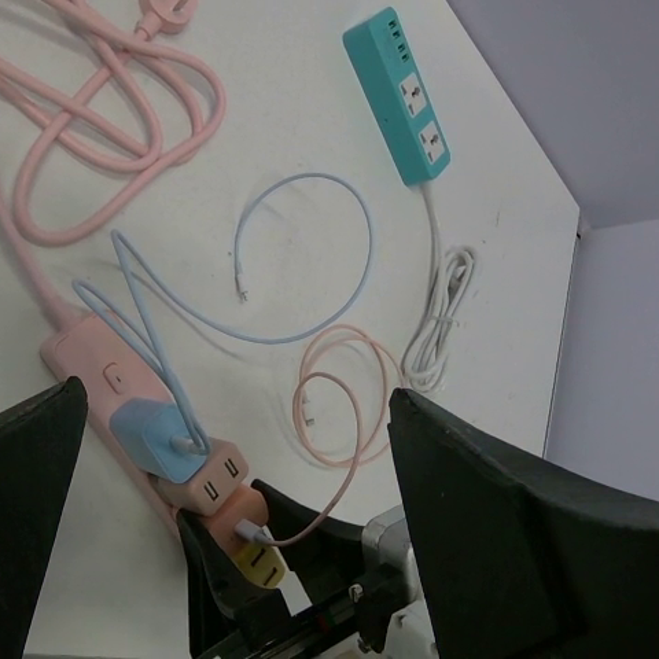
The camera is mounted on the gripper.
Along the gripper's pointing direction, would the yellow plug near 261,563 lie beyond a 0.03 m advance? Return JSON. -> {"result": false}
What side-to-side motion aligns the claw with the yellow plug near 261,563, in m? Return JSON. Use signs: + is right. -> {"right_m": 0.008}
